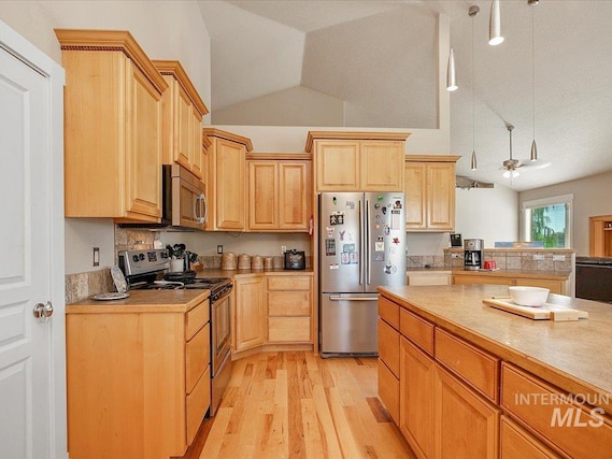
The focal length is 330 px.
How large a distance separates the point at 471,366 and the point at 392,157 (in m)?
2.74

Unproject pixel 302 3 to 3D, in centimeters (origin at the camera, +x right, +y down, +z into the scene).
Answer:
(-4, -274, 404)

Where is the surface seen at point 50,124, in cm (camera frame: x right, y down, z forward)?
(-122, -50, 157)

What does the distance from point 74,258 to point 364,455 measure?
1.96m

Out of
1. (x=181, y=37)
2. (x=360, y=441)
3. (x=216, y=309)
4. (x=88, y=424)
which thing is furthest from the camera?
(x=181, y=37)

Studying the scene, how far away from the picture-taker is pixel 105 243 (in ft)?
7.08

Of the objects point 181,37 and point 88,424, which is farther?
point 181,37

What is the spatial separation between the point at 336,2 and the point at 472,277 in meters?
3.65

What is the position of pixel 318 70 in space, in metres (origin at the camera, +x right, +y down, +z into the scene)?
(0.23, -2.84, 5.93)

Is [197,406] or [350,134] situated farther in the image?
[350,134]

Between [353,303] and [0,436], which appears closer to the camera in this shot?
[0,436]

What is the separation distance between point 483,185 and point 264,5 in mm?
7998

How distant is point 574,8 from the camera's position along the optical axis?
345cm

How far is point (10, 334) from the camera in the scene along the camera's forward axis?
135 centimetres

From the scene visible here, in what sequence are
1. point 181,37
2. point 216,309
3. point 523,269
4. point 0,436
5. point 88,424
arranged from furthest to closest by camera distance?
point 523,269 > point 181,37 > point 216,309 > point 88,424 > point 0,436

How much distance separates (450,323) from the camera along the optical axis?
139 centimetres

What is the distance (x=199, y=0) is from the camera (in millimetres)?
3957

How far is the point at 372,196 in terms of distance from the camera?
353 cm

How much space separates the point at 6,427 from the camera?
1.33 m

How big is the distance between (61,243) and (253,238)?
2619mm

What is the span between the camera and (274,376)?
2.99 m

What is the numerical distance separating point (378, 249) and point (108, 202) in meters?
2.57

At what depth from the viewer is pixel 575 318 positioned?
134 centimetres
